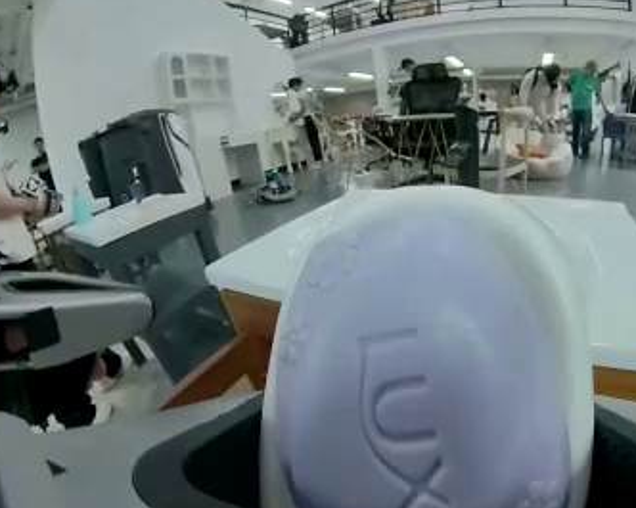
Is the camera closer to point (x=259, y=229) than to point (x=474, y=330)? no
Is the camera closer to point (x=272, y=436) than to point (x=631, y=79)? yes
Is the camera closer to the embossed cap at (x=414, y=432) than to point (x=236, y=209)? yes
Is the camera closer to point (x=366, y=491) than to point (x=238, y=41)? yes
